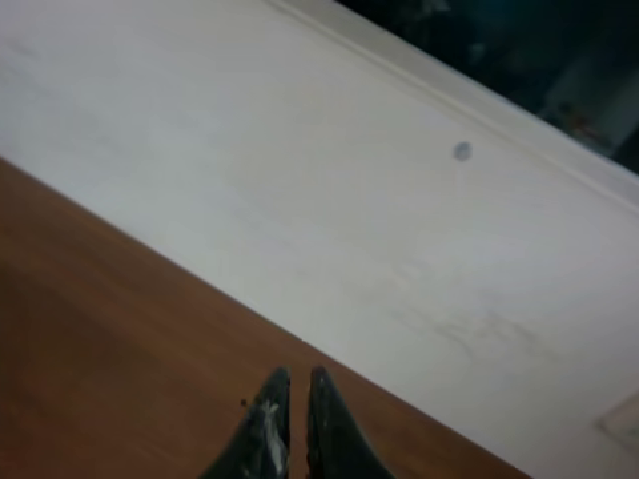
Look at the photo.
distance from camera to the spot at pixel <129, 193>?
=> 58.3 centimeters
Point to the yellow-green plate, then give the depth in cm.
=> no yellow-green plate visible
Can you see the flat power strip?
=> no
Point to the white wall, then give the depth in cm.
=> <341, 173>, 50.2 centimeters
